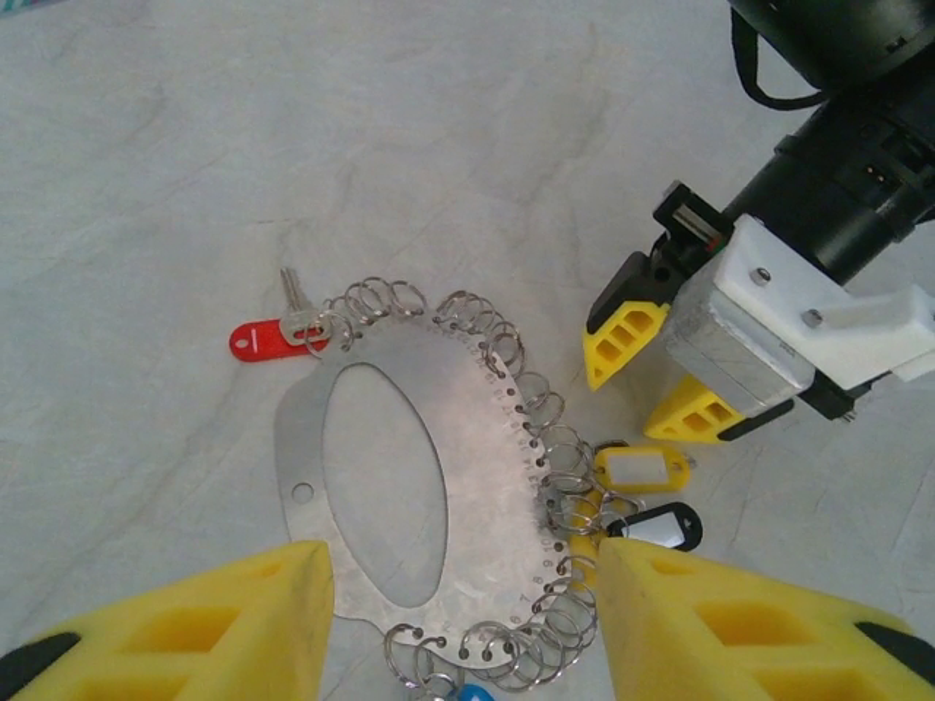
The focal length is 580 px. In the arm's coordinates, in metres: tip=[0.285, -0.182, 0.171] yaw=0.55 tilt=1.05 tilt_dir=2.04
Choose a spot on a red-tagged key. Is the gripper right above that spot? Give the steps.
Red-tagged key: at (254, 342)
Spot straight below the gripper: (405, 666)
Error right in the picture ≈ -0.080 m
Error up in the picture ≈ 0.138 m
Picture right, in the arm's axes = (cos(yaw), sin(yaw)) = (cos(0.55), sin(0.55)) = (0.853, 0.523)
Picture up, in the arm's axes = (-sin(yaw), cos(yaw)) = (-0.523, 0.853)
Move = error right × picture right + error up × picture up = -0.080 × (0.853, 0.523) + 0.138 × (-0.523, 0.853) = (-0.140, 0.076) m
Goal = tip + move = (0.285, -0.182) + (-0.140, 0.076) = (0.145, -0.106) m
Length of the move = √((-0.140)² + 0.076²) = 0.159 m
Lined up (within 0.02 m)? 0.159 ≥ 0.02, so no
